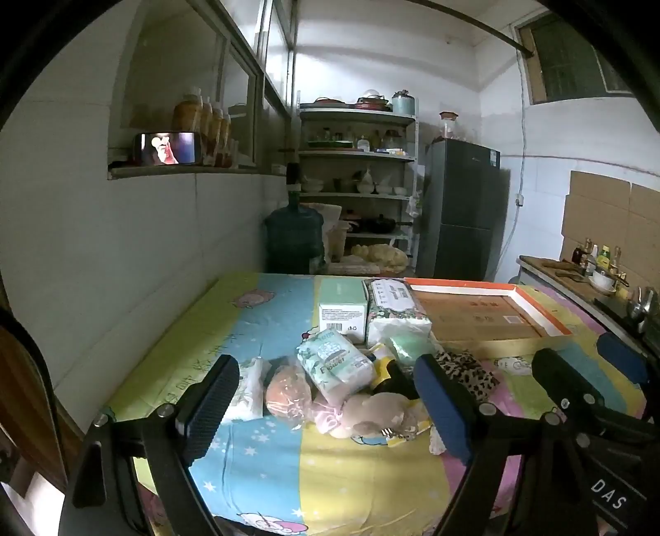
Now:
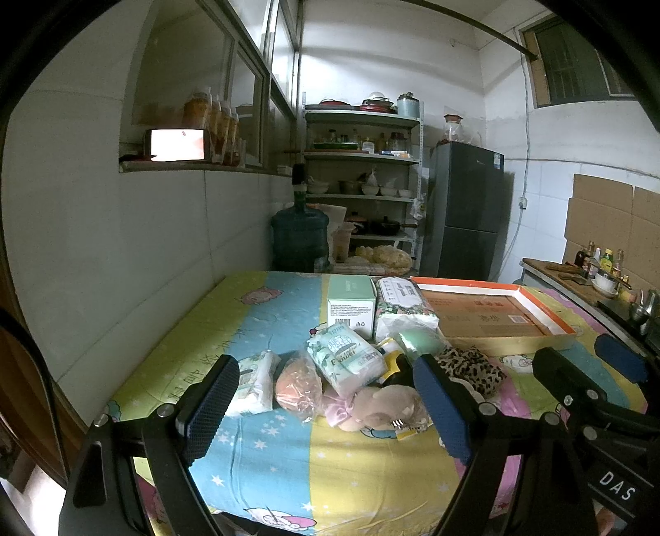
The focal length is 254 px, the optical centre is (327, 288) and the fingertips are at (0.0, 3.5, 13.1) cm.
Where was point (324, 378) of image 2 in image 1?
[314, 385]
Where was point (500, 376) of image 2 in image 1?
[493, 382]
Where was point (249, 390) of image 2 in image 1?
[239, 398]
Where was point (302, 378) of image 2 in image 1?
[291, 385]
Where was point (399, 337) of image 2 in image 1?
[390, 342]
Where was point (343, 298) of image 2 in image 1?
[334, 302]
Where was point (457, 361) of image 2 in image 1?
[449, 367]
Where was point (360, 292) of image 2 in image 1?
[352, 295]
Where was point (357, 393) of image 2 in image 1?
[346, 400]
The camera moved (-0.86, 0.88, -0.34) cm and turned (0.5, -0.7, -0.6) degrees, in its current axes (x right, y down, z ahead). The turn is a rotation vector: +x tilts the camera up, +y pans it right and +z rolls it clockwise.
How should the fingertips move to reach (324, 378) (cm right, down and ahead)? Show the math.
Same point in image 1: (314, 385)
Lens distortion: small
Corrected for the turn = (314, 385) rotated by (-0.5, 0.7, 0.6) degrees = (316, 387)
Disparity in y = 387 - 378 = 9 px, too small to triangulate
Depth by eye ≈ 23.5 cm
Right of the camera ≈ -0.3 cm
Down from the camera ≈ 8.7 cm
Offset = (right, down, depth) - fingertips = (-0.3, 8.7, 23.5) - (0.0, 3.5, 13.1) = (-0.3, 5.2, 10.4) cm
Between the fingers? no
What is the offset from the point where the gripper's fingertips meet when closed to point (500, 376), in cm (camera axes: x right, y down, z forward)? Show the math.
Same point in image 1: (493, 382)
Lens distortion: too large to triangulate
Depth by eye ≈ 20.7 cm
Right of the camera ≈ 18.0 cm
Down from the camera ≈ 9.1 cm
Offset = (right, down, depth) - fingertips = (18.0, 9.1, 20.7) - (0.0, 3.5, 13.1) = (18.0, 5.6, 7.6) cm
Between the fingers? no
